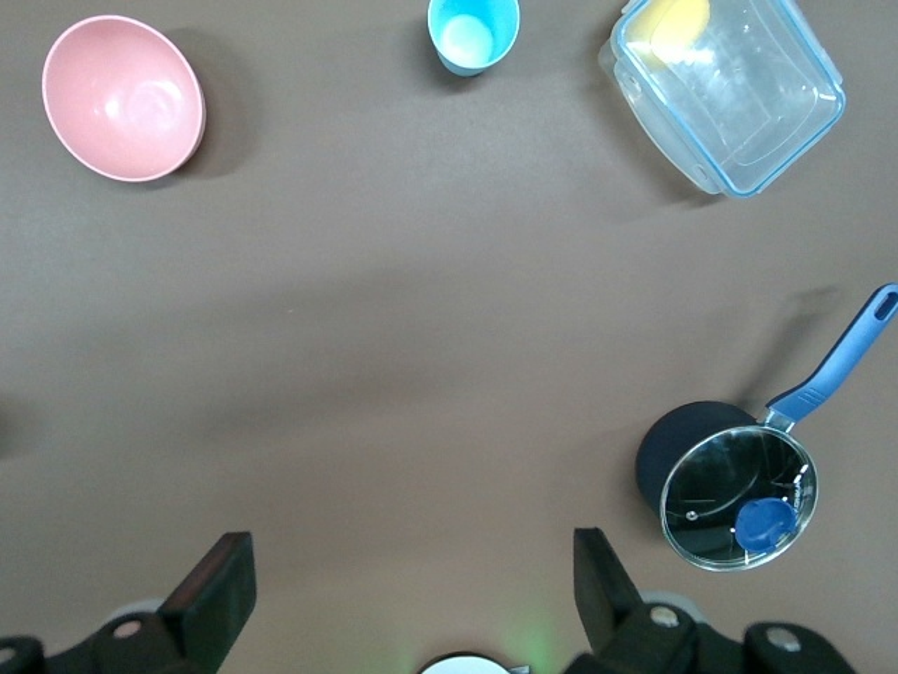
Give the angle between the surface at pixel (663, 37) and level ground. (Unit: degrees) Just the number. 13
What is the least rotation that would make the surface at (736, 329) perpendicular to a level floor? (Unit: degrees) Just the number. 90
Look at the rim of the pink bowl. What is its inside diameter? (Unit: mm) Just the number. 125
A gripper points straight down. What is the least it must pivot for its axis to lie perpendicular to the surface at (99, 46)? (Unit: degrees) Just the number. 50
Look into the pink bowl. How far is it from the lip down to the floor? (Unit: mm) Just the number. 37
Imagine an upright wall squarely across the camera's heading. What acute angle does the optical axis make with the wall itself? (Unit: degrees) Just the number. 15
